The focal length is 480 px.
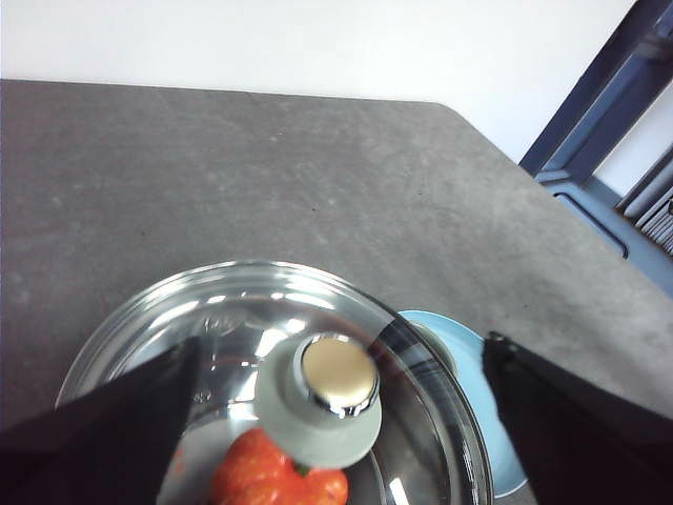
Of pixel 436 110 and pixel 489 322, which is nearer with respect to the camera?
pixel 489 322

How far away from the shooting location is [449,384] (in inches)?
13.38

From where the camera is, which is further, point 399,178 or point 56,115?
point 399,178

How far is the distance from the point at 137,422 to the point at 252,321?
0.242 m

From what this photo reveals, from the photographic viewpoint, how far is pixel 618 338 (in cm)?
72.8

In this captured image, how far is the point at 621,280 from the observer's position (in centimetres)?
87.2

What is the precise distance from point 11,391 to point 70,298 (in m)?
0.094

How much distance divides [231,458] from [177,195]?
1.202ft

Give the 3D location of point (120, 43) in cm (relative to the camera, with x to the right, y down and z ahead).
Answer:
(-29.5, -27.7, 63.2)

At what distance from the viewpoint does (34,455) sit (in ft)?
0.232

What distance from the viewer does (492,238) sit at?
0.798m

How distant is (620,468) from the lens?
79 millimetres

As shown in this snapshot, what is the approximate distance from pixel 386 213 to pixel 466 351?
0.251 m

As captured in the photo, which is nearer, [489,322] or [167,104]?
[489,322]

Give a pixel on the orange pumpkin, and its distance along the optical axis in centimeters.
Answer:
[277,482], 26.9 centimeters

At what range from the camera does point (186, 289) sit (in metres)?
0.305

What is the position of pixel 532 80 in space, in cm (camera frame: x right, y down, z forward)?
(51.3, -47.2, 130.9)

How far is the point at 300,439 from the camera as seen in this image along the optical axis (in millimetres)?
228
